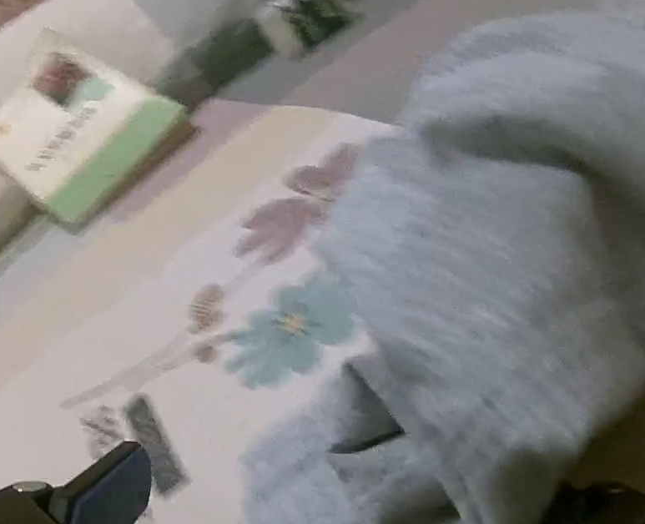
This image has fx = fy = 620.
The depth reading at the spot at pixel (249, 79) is 25.6 in.
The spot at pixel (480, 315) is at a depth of 4.1 in.
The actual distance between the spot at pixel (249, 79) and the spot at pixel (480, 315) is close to 23.3 in.
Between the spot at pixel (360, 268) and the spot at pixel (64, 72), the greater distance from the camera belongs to the spot at pixel (64, 72).
